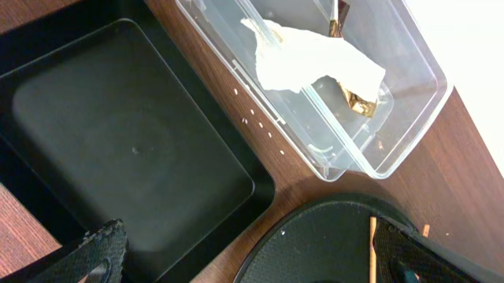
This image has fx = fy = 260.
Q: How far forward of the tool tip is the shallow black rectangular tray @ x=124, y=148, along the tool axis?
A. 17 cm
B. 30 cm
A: A.
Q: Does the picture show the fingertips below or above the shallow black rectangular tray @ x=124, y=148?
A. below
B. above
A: A.
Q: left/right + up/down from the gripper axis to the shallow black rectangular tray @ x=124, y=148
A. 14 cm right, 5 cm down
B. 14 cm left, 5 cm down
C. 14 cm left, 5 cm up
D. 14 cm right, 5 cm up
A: B.
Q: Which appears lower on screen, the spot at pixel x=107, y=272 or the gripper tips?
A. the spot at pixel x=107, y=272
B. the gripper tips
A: A.
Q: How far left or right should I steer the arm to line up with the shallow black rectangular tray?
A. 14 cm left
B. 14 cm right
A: A.
